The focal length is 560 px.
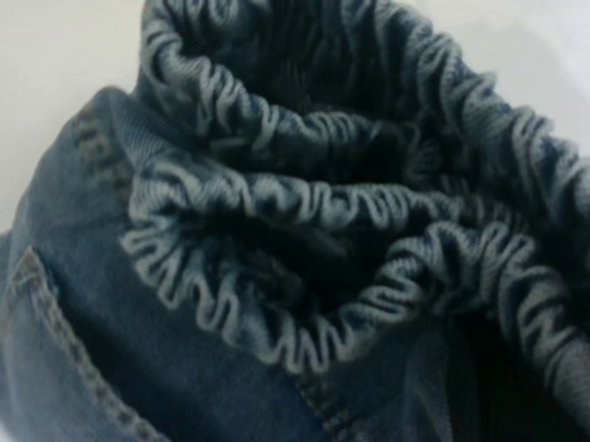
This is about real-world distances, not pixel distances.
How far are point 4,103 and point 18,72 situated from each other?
0.069 ft

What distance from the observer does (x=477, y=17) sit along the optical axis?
42.6 cm

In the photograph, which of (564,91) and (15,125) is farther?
(564,91)

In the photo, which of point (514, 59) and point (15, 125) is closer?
point (15, 125)

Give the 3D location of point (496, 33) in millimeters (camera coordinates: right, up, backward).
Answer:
(146, 145, -426)

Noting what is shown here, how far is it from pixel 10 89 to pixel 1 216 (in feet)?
0.237

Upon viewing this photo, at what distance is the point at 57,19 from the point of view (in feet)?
1.058

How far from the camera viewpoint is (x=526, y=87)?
418mm

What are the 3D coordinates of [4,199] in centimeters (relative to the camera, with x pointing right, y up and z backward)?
(-14.4, 1.4, -27.7)

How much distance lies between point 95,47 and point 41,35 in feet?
0.092

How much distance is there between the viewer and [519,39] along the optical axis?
431mm

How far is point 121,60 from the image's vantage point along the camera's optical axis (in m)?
0.325

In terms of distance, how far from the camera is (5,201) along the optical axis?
276mm

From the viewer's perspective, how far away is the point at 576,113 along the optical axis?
0.425 m

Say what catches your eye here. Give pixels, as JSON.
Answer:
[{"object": "ruched waistband", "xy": [350, 213]}]

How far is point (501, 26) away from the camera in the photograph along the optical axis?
1.412 feet
